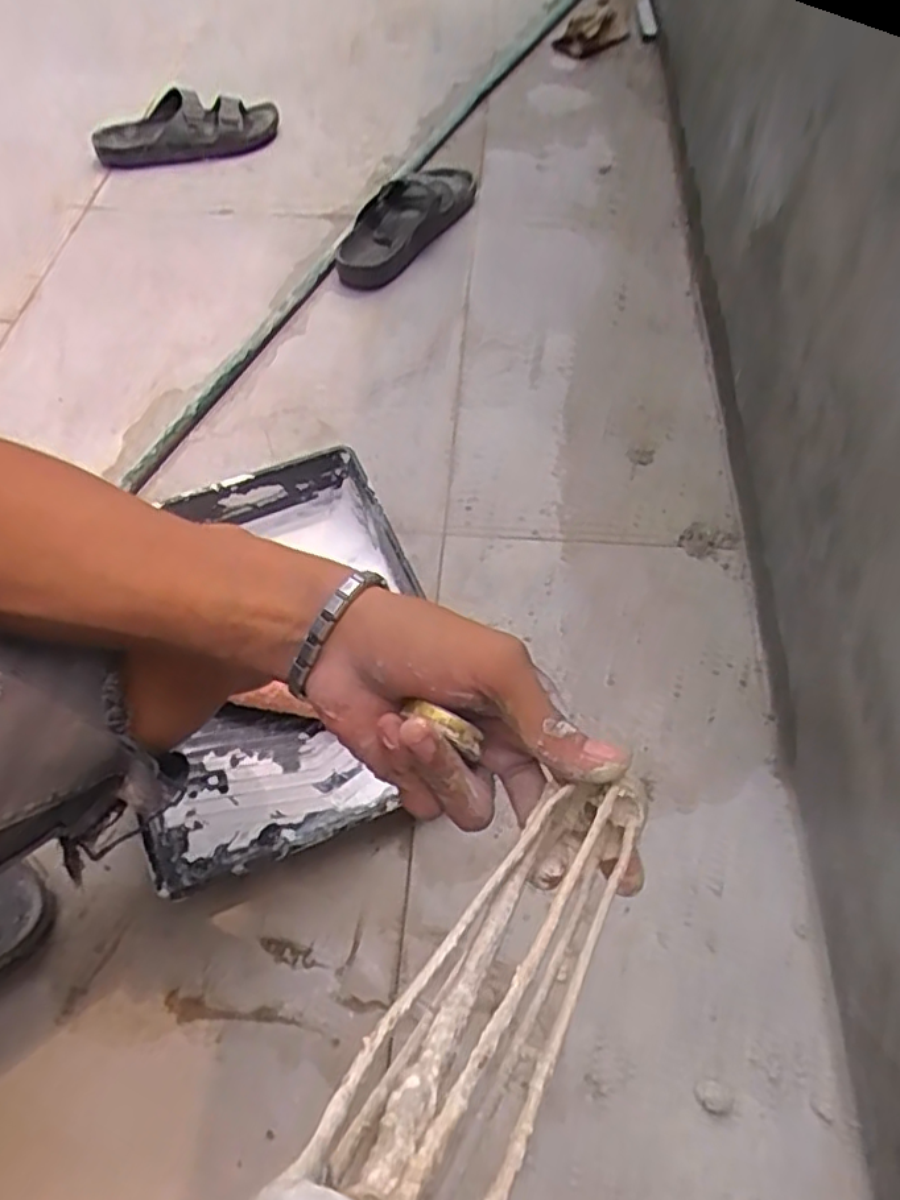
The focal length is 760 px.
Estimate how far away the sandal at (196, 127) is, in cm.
129.3
